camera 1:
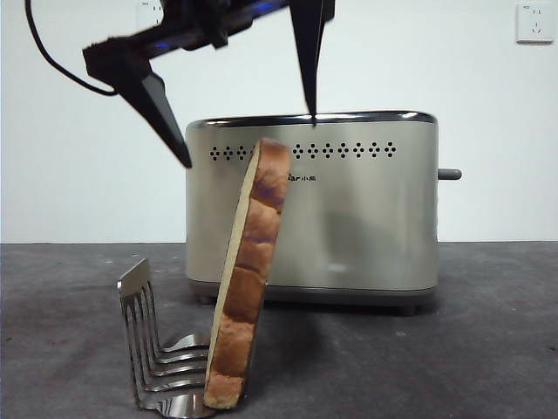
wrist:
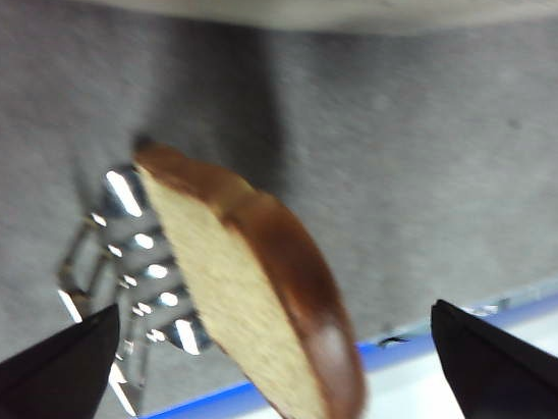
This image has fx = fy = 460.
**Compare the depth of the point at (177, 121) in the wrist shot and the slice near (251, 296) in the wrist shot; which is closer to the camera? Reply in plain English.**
It's the slice near (251, 296) in the wrist shot.

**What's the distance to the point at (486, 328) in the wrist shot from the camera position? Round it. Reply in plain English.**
Close to 4 in.

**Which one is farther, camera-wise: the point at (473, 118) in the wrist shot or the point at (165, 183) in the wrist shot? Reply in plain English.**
The point at (473, 118) in the wrist shot sits farther back.

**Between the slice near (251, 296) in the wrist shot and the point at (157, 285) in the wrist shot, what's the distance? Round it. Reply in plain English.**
Estimated: 5 in.

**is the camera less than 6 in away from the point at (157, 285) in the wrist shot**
No.

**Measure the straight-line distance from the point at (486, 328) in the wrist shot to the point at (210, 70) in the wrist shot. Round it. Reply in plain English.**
Close to 7 in.

